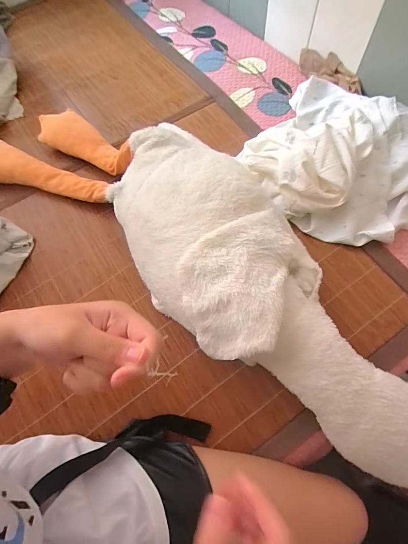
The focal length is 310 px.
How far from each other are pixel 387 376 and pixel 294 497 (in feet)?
0.725

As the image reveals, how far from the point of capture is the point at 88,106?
0.853 m

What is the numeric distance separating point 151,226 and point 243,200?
0.152m

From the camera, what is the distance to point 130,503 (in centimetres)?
37.1

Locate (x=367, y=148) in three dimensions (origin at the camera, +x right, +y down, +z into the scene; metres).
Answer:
(0.315, -0.235, 0.596)

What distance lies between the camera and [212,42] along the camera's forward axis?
0.930 m

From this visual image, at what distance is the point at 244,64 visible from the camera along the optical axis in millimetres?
876

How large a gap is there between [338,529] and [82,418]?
42.8cm

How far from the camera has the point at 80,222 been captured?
68.0cm

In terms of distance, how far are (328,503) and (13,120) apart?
106.9 centimetres

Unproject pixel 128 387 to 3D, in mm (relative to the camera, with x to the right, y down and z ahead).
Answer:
(-134, 207, 547)

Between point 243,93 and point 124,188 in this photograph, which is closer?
point 124,188

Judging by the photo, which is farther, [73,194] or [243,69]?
[243,69]

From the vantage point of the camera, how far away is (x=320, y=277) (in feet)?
1.514

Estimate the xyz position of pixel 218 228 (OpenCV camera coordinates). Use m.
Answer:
(0.021, -0.060, 0.442)

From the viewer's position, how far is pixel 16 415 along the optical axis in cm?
51.5

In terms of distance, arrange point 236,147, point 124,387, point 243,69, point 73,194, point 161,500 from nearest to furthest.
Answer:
point 161,500, point 124,387, point 73,194, point 236,147, point 243,69

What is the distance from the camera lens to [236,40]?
0.926 metres

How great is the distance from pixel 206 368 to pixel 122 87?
2.542 ft

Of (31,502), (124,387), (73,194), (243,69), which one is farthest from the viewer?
(243,69)

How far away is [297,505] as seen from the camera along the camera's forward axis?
16.76 inches

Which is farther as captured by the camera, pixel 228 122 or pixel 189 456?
pixel 228 122

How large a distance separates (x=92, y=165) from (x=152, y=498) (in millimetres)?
647
